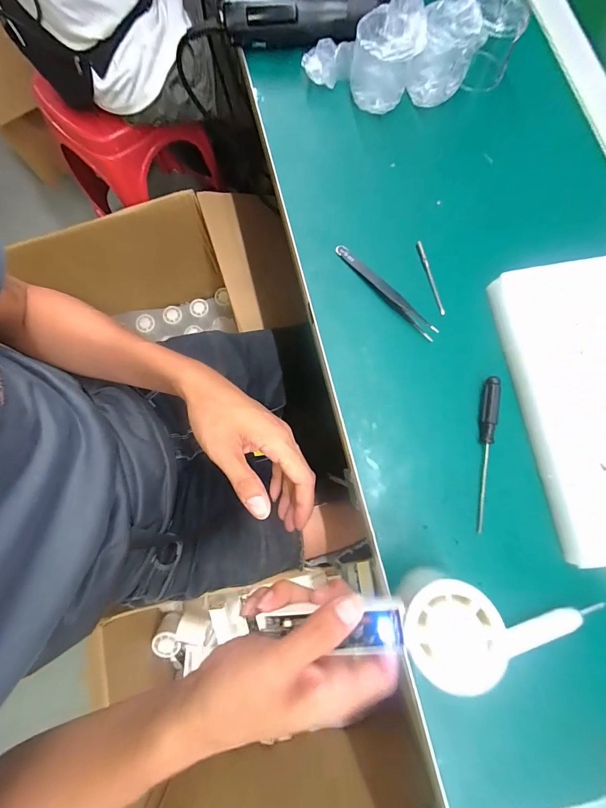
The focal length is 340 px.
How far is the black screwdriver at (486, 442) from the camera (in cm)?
29.7
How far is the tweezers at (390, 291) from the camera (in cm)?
32.9
